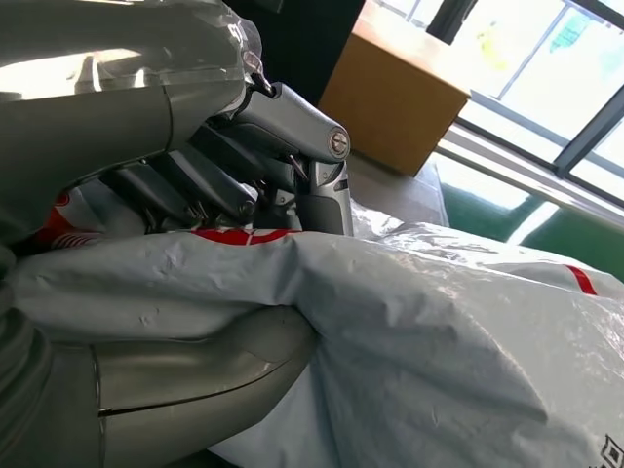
Query: How far is the spot at pixel (x=370, y=115) from me, looking through this camera?
Result: 36.3 centimetres
Query: distance camera the box
Result: 34.7 centimetres
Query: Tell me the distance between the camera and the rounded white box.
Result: rounded white box not visible
